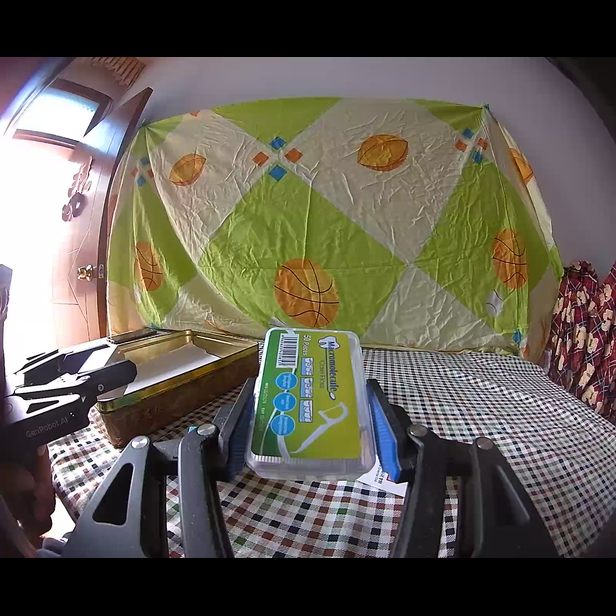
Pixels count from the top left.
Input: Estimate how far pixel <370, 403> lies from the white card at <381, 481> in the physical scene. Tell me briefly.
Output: Straight line: 10.2 cm.
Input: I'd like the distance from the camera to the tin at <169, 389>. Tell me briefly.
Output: Looks like 21.9 cm.
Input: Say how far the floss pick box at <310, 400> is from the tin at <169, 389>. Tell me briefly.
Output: Roughly 20.1 cm.
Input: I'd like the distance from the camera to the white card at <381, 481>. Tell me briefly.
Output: About 14.7 cm from the camera.
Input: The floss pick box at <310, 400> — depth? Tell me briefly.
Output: The floss pick box at <310, 400> sits about 9.6 cm away.
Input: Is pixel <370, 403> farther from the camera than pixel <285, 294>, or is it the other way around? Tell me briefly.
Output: That's pixel <285, 294>.
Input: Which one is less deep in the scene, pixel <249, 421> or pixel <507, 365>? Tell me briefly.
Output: Pixel <249, 421>, I think.
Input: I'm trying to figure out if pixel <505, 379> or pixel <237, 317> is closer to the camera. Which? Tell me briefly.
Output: Pixel <505, 379>, I think.
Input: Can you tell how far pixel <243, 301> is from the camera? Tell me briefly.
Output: That's 58.6 cm.
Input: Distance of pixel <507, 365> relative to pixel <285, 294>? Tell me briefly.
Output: I get 55.0 cm.
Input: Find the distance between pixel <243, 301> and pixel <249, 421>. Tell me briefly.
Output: Estimated: 52.6 cm.
